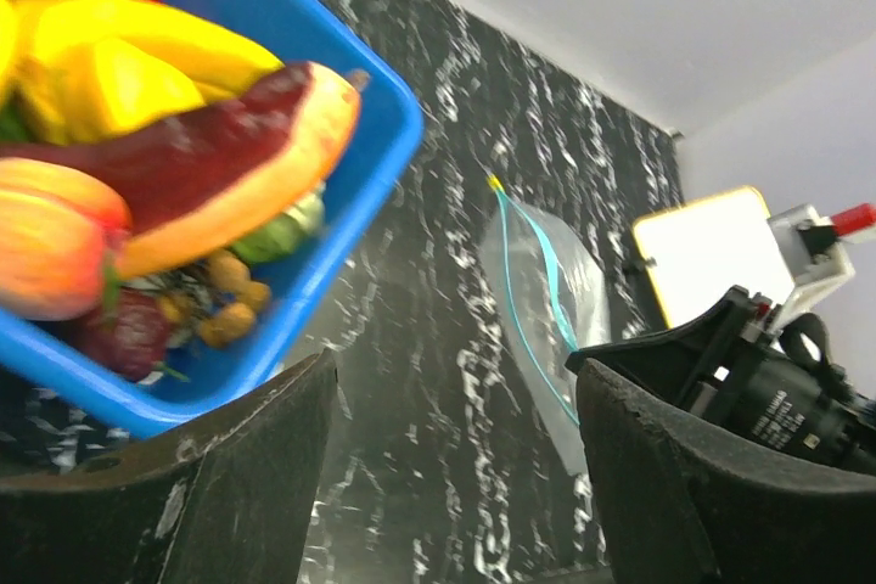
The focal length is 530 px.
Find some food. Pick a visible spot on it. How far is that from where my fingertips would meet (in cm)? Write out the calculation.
Where the fingertips would meet: at (453, 363), depth ≈ 14.9 cm
Food: at (41, 218), depth ≈ 22.6 cm
Ahead = object depth - fingertip depth = 22.6 - 14.9 = 7.7 cm
Right of the fingertips ≈ -18.0 cm
Down from the fingertips ≈ -5.3 cm
Distance = √(ahead² + right² + down²) = √(7.7² + (-18.0)² + (-5.3)²) = 20.3 cm
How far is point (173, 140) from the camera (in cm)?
28.5
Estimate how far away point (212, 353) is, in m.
0.32
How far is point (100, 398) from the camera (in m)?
0.23
